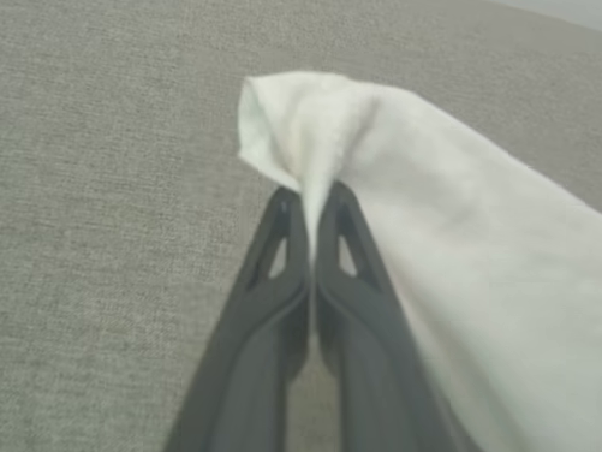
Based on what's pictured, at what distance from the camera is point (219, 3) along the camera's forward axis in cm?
32.8

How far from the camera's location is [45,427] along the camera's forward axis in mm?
168

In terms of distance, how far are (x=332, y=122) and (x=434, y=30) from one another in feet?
1.001

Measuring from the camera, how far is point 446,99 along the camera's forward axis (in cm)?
30.8

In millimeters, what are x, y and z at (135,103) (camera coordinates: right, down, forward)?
(-71, -52, 249)

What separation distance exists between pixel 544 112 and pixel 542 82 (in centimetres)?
3.8

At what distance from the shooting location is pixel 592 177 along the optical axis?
294 millimetres

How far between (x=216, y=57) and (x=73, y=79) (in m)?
0.069

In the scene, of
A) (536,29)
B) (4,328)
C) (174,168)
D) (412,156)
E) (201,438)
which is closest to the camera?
(201,438)

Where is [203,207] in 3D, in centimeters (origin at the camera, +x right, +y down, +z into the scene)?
(-3.6, -0.8, 22.1)

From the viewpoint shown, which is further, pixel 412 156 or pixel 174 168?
pixel 174 168

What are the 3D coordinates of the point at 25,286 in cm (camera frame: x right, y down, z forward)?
(-8.5, 1.8, 18.8)

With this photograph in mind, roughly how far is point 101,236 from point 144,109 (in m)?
0.068

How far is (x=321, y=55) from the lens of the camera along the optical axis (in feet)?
1.010

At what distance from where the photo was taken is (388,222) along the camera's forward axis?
0.110m

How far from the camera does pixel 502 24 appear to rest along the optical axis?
41.0 centimetres

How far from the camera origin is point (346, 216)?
0.091 metres

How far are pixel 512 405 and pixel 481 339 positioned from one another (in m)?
0.015

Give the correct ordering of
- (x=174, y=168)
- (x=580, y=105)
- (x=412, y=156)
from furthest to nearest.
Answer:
1. (x=580, y=105)
2. (x=174, y=168)
3. (x=412, y=156)

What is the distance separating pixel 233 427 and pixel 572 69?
0.391 meters

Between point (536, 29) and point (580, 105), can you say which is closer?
point (580, 105)

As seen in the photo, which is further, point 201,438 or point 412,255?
point 412,255

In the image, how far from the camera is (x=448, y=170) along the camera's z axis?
4.20 inches
